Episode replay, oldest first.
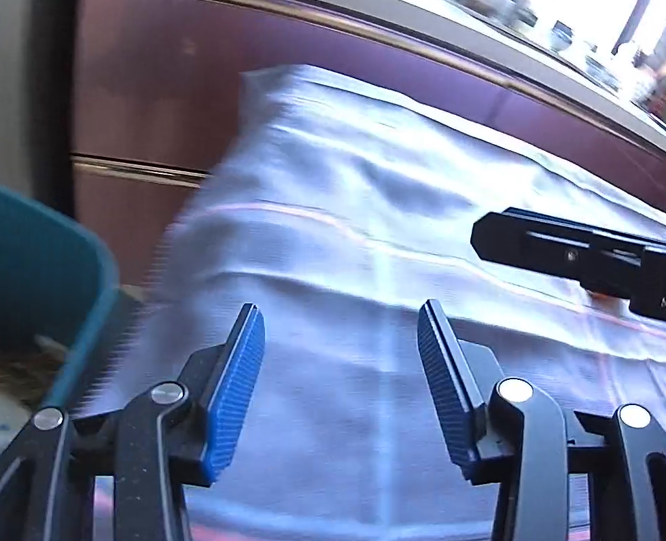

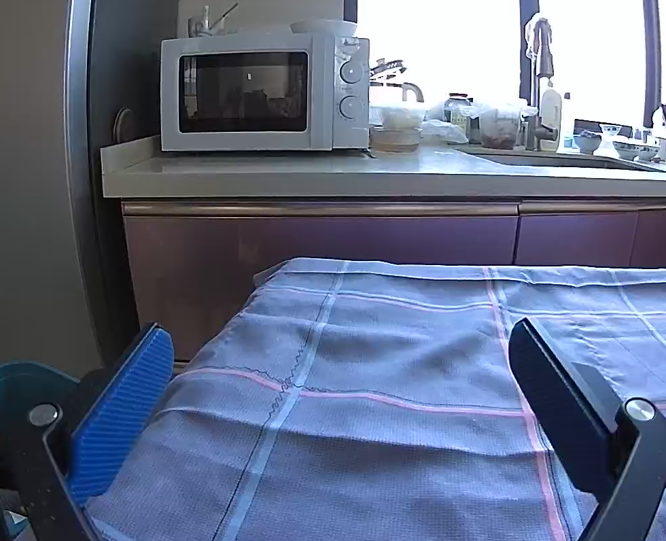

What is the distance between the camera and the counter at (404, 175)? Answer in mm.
approx. 677 mm
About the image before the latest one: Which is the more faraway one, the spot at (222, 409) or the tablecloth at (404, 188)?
the tablecloth at (404, 188)
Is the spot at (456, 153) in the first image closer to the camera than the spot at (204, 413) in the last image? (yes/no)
no
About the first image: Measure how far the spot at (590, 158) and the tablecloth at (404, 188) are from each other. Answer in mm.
approx. 825 mm
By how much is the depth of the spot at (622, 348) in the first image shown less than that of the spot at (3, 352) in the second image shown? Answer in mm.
391 mm
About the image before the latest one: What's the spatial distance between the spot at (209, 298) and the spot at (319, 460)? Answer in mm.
approx. 81 mm
